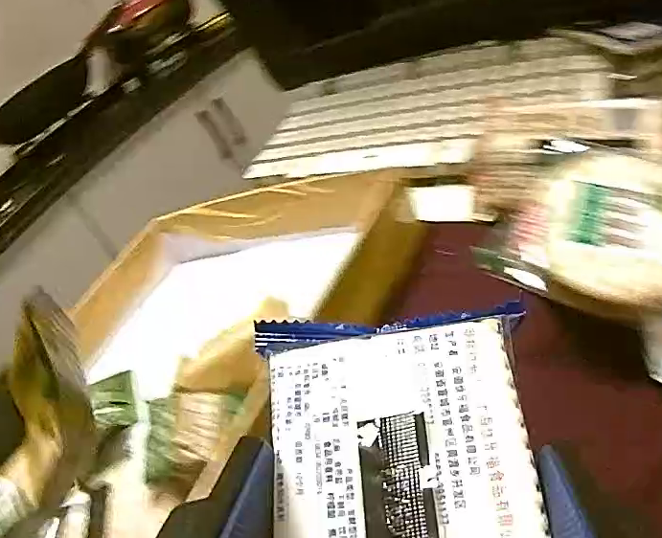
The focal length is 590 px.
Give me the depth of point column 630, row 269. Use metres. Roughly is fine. approximately 0.17 metres
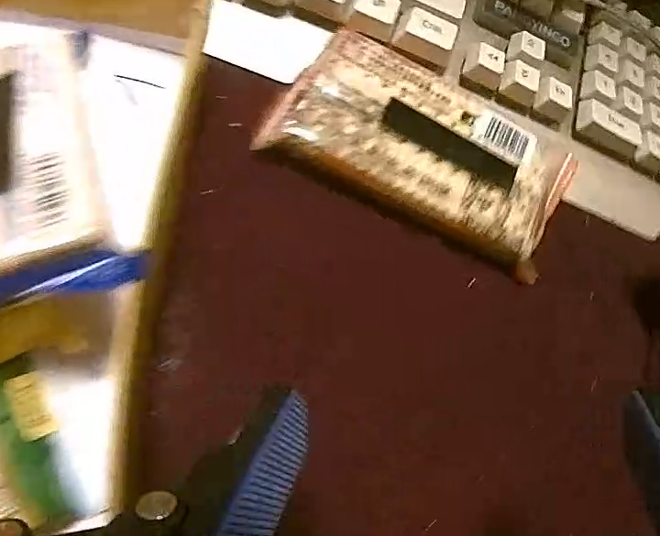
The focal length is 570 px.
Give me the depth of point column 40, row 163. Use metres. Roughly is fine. approximately 0.13 metres
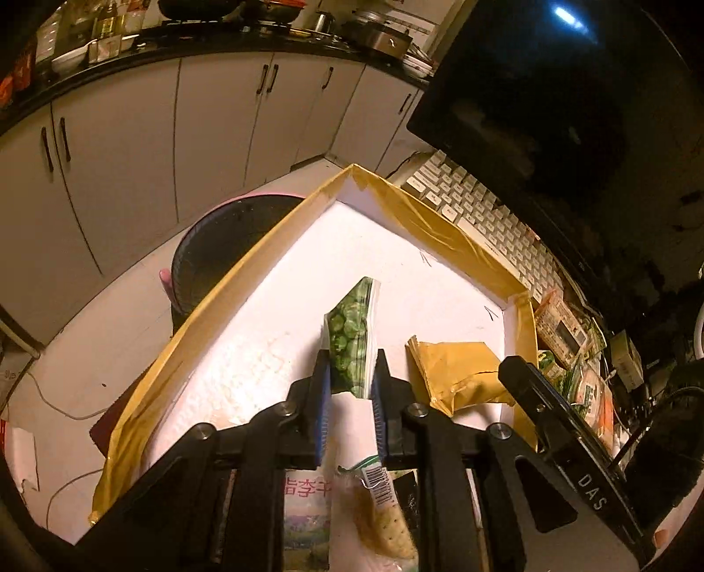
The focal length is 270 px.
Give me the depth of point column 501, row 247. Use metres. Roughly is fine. approximately 0.28 metres
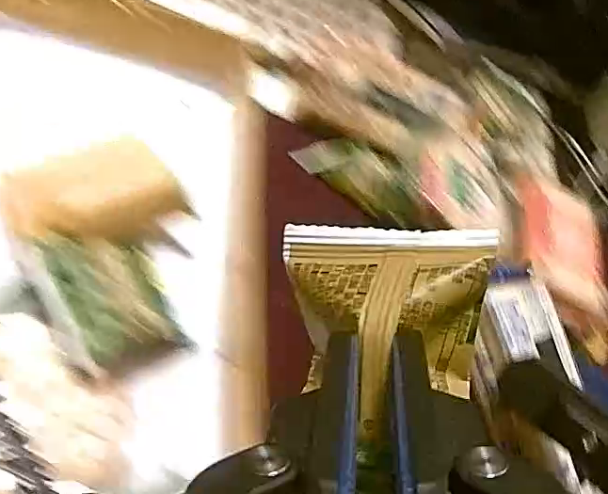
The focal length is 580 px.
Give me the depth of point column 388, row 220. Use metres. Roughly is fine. approximately 0.31 metres
